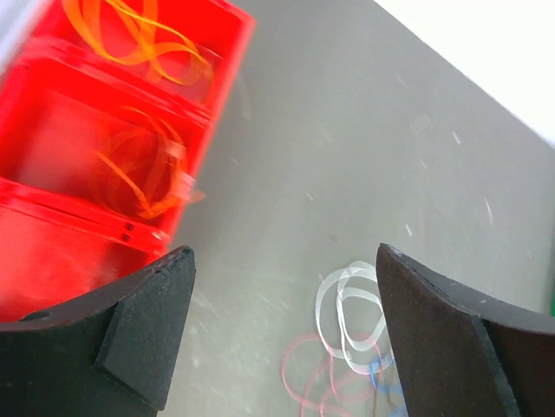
- How far back from the lens is pixel 146,254?
- The camera is 0.290 m from pixel 146,254.
- How far back from pixel 66,201 is pixel 87,186 along the optical axis?
- By about 0.073 m.
- Measured from the camera, is pixel 453,345 farther than pixel 202,283?
- no
- How long would a straight line from pixel 146,254 to pixel 200,366 be?
- approx 0.157 m
- Checking: how far is pixel 66,201 from pixel 453,345?
- Looks like 0.285 m.
- How much is the distance from pixel 202,283 to pixel 429,113?
- About 0.430 m.
- How far into the scene is pixel 200,366, counting from the camera?
- About 0.369 m from the camera.
- i need the depth for pixel 429,113
- Estimated at 0.535 m.
